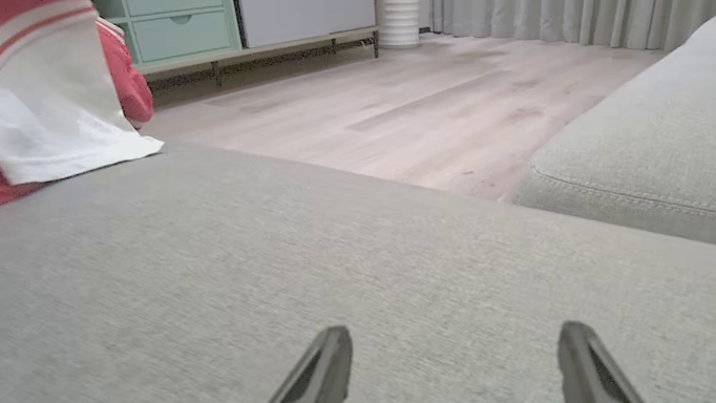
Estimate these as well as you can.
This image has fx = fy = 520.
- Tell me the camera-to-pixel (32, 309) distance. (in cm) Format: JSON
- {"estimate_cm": 22.3}
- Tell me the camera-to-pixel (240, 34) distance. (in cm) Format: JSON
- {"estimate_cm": 240.1}
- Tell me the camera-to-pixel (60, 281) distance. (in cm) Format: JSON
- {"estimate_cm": 24.3}
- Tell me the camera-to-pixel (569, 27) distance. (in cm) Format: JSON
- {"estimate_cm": 339.3}
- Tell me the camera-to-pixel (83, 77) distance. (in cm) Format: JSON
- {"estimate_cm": 42.5}
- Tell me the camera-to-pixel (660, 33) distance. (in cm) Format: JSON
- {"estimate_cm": 305.2}
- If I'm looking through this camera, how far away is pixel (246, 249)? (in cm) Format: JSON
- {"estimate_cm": 25.5}
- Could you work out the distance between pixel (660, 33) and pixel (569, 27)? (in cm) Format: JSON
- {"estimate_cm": 56.8}
